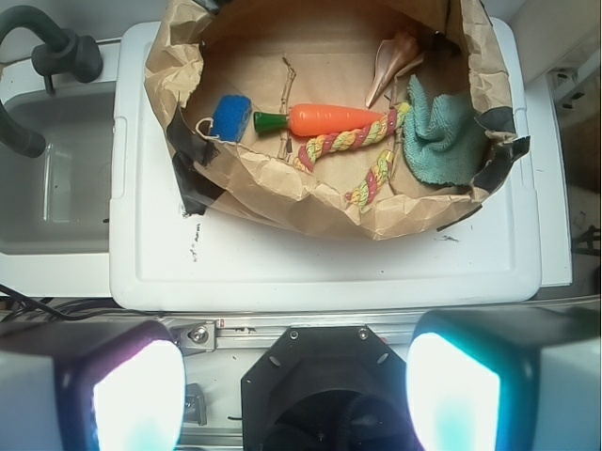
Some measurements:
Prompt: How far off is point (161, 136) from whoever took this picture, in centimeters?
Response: 29.9 centimeters

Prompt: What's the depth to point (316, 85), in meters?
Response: 0.301 meters

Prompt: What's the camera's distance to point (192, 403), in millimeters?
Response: 279 millimeters

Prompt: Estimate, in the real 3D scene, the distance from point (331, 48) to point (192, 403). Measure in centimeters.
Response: 36.8 centimeters

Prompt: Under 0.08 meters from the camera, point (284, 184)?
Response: No

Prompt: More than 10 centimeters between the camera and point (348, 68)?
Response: Yes

